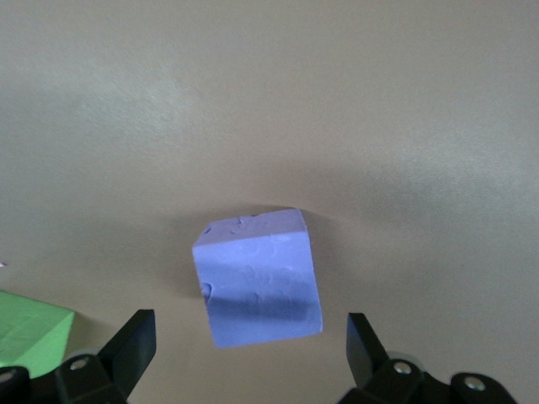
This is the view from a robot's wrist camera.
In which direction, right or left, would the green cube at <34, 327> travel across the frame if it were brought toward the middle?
Right.
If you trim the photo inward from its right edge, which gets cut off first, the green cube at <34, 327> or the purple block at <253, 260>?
The purple block.
